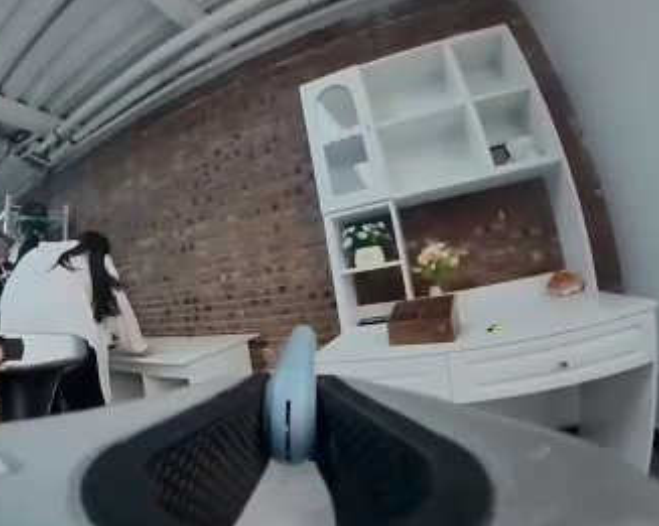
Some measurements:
Find the real distance, not the image one, between the box at (420,319) and pixel (33,160). (in centimeters) No need to be exact. Spell it out. Three hundred seventy centimetres
So how far away from us is pixel (472,228) in this picture? (in centimeters) No need to be exact. Spell it out. One hundred thirty-nine centimetres
Depth to the box at (420,319), please. (in centimeters) No need to be exact. Spell it out. Eighty-nine centimetres
From pixel (313,287), how far is pixel (472,228)? (in centimeters) No need to be exact. Spell it out. Eighty-six centimetres
